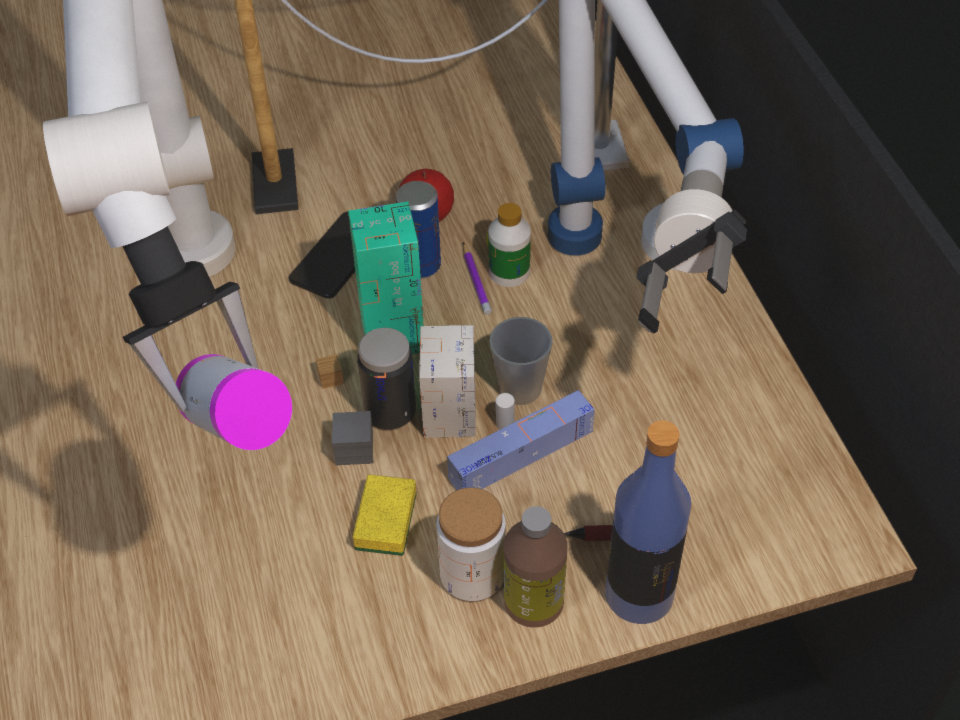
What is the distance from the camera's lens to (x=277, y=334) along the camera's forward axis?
1.79m

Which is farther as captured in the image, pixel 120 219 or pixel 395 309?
pixel 395 309

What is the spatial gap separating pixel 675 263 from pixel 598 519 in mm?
340

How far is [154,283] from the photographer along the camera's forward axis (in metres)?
1.22

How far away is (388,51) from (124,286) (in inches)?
23.11

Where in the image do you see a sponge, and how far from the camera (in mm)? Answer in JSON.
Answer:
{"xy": [385, 515], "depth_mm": 1584}

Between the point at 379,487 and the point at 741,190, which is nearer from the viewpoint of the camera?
the point at 379,487

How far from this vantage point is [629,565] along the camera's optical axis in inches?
56.74

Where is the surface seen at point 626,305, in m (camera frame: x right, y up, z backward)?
(0.191, 0.071, -1.818)

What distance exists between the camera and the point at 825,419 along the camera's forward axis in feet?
5.57

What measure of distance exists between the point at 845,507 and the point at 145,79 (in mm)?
955

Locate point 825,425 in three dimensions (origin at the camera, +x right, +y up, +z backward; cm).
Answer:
(41.9, -7.9, -169.1)

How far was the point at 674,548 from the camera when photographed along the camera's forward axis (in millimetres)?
1417

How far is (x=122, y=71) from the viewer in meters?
1.22

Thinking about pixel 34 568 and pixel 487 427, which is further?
pixel 487 427

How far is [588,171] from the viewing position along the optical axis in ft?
5.86

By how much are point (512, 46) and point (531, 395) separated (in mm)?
697

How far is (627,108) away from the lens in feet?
6.77
